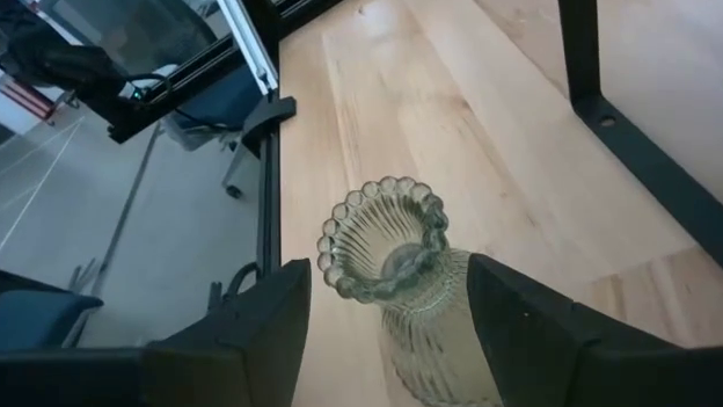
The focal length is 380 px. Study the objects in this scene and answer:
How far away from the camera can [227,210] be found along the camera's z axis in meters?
1.85

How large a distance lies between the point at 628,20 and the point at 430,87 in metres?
0.12

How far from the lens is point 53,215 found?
9.879 ft

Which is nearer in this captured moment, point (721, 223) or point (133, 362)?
point (133, 362)

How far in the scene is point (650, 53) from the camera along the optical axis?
204 mm

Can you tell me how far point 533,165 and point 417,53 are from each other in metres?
0.16

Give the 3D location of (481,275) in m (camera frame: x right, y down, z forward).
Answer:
(0.031, 0.018, 0.096)

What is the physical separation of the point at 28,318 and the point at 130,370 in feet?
4.33

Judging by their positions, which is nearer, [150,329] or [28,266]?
[150,329]

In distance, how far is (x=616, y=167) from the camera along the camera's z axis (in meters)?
0.18

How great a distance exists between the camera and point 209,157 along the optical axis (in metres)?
2.26

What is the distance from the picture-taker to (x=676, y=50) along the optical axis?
19.8cm

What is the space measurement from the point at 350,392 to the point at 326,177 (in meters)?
0.15

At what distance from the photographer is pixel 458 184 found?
215 mm

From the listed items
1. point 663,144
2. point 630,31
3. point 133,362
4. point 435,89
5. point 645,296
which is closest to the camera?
point 133,362

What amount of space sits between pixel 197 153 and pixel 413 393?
2.48 m

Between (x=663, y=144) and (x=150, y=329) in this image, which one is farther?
(x=150, y=329)

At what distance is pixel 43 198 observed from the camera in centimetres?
336.3

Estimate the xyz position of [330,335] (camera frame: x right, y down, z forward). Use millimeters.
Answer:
(-16, 70, 199)

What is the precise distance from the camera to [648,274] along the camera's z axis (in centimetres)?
14.7

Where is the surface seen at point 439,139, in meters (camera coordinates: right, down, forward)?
(0.050, -0.041, 0.242)

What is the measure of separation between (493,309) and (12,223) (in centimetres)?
455.6

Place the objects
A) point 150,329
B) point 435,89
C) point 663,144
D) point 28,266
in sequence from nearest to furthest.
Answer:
point 663,144 < point 435,89 < point 150,329 < point 28,266
